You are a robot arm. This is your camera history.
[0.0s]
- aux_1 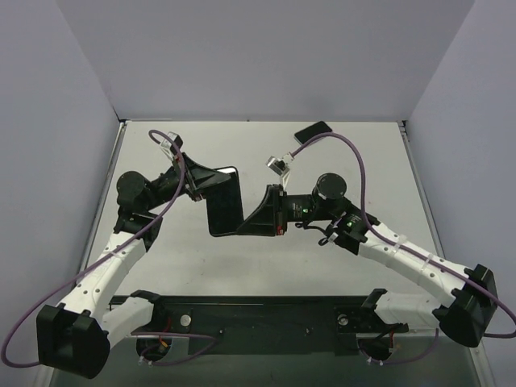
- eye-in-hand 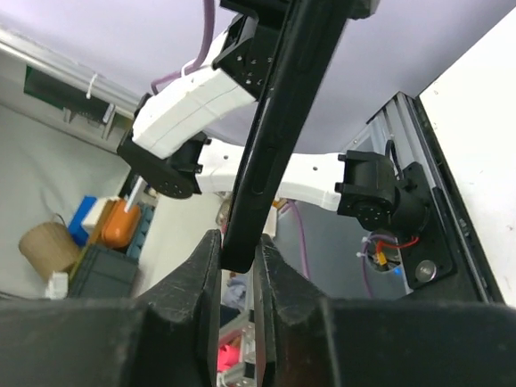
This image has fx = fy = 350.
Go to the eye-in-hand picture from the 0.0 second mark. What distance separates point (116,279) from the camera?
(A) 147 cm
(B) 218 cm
B
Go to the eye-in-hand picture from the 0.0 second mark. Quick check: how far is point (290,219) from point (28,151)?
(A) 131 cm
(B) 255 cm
B
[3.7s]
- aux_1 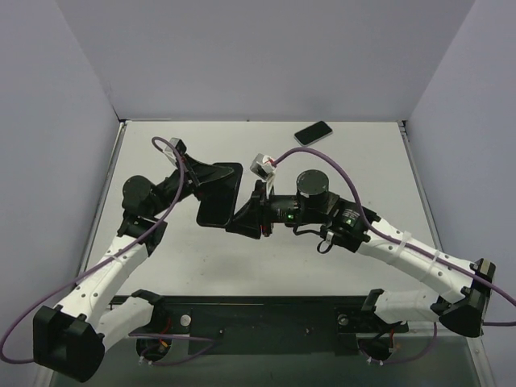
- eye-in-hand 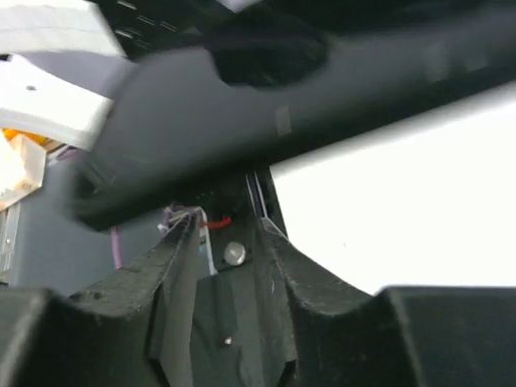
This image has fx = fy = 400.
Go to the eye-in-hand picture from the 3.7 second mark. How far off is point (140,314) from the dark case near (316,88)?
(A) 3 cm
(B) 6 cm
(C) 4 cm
B
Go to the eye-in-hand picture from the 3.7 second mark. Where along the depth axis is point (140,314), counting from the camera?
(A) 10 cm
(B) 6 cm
B
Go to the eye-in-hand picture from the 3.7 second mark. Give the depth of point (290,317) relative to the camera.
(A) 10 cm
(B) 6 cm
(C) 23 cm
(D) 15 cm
B
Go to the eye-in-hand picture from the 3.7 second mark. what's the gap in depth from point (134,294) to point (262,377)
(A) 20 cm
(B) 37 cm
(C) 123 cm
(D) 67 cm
B
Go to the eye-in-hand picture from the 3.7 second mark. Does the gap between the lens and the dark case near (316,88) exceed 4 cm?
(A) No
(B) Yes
B
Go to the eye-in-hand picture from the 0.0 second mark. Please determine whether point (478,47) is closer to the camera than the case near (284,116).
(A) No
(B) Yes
A
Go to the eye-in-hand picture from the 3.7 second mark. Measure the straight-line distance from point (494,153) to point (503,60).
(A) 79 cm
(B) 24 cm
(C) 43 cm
C
